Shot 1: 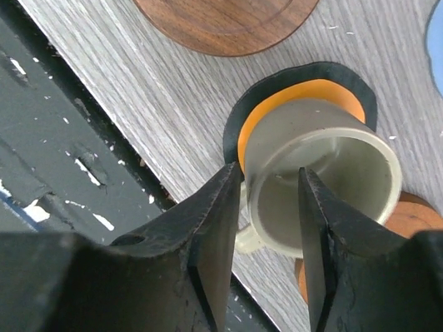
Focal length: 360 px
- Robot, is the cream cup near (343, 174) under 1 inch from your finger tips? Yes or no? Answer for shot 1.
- No.
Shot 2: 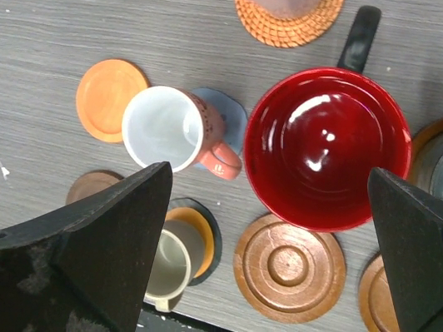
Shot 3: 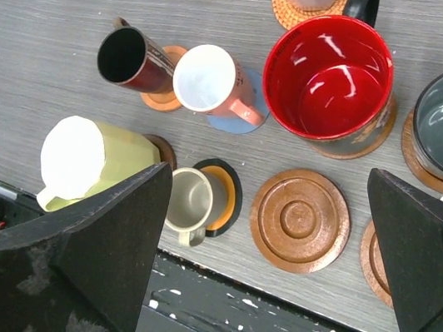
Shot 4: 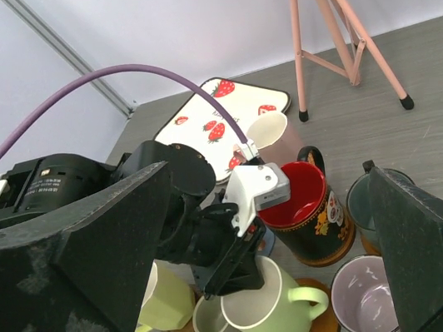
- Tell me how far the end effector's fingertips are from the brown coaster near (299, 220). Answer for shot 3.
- About 9.9 inches.
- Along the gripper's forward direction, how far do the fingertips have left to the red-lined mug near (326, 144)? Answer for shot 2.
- About 4.5 inches.
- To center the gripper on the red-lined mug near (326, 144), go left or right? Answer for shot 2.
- Right.
